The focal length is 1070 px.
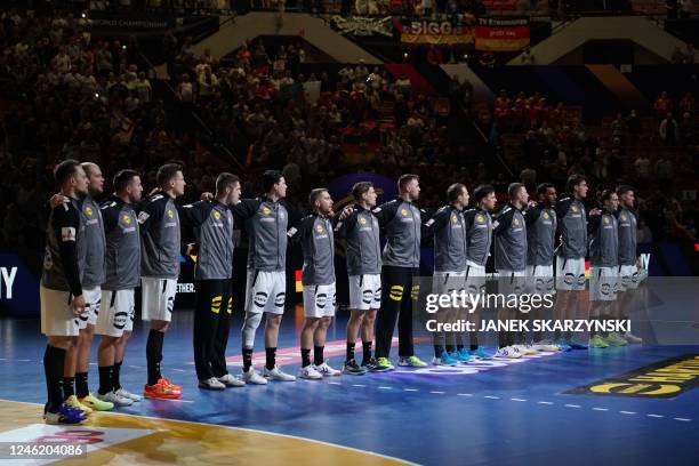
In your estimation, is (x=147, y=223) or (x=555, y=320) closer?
(x=147, y=223)

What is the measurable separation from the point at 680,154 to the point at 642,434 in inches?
816

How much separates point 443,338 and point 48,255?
6.12 m

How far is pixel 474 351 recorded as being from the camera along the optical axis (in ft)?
47.6

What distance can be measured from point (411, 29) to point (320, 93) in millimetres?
4231

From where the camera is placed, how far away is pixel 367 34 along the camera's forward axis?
3109 centimetres

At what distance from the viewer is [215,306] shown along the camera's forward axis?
11.9 meters

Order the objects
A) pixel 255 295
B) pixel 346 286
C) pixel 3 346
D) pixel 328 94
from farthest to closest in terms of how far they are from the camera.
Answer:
1. pixel 328 94
2. pixel 346 286
3. pixel 3 346
4. pixel 255 295

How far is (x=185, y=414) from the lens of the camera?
1038cm

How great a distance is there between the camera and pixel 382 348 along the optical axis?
44.1 ft

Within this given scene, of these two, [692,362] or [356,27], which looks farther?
[356,27]

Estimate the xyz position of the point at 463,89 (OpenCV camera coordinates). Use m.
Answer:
(3.09, -3.90, 29.08)

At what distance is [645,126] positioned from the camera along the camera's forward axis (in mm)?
29562

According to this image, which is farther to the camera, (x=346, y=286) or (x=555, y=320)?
(x=346, y=286)

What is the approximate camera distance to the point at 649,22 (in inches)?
1252

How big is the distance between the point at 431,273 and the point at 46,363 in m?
13.6

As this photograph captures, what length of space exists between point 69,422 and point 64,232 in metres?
1.73

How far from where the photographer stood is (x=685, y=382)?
39.7 feet

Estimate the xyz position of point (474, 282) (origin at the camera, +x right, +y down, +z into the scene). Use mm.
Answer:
(1680, 668, 14367)

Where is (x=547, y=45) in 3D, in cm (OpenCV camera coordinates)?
(589, -558, 3177)

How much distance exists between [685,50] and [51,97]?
1794 centimetres

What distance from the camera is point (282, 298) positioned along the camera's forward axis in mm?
12570

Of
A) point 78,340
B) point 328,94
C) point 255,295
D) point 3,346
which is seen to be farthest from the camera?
point 328,94
